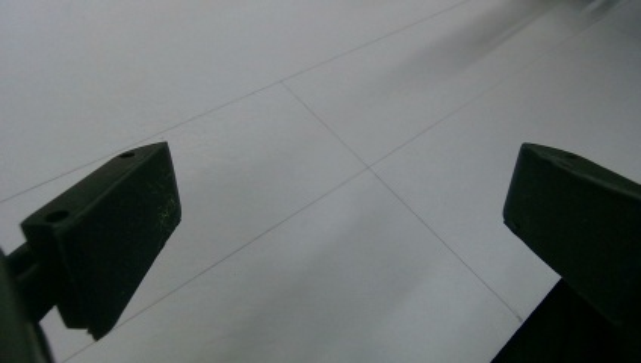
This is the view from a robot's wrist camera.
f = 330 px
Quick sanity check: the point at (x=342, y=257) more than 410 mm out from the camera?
No

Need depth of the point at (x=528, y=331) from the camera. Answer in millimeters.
Roughly 151 mm

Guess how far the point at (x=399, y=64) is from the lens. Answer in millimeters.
Roughly 254 mm

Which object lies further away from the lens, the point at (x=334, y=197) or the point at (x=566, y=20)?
The point at (x=566, y=20)

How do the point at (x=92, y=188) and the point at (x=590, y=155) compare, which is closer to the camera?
The point at (x=92, y=188)

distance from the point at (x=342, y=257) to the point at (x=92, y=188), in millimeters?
Roughly 120 mm

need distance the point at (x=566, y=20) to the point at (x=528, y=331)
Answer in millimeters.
Roughly 306 mm

